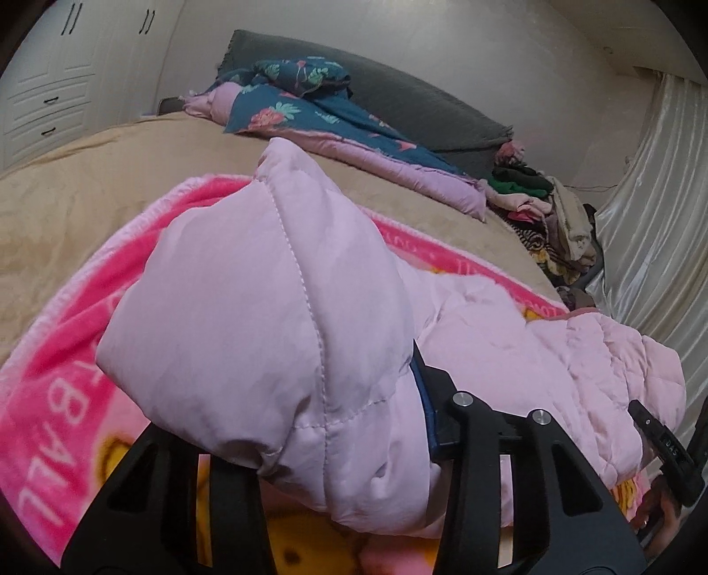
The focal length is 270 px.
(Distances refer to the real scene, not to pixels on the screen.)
distance the spot at pixel (x=340, y=496) to the spot at pixel (x=267, y=238): 0.078 meters
estimated depth of the spot at pixel (x=280, y=72): 0.984 meters
farther one between the spot at pixel (x=497, y=176) and the spot at pixel (x=177, y=171): the spot at pixel (x=497, y=176)
distance from camera to the spot at pixel (x=568, y=197): 1.382 meters
camera depth of the spot at pixel (x=340, y=496): 0.063 meters
nearer item, the spot at pixel (x=264, y=82) vs the spot at pixel (x=267, y=238): the spot at pixel (x=267, y=238)
dist the spot at pixel (x=177, y=171) to the spot at pixel (x=568, y=197): 2.117 meters
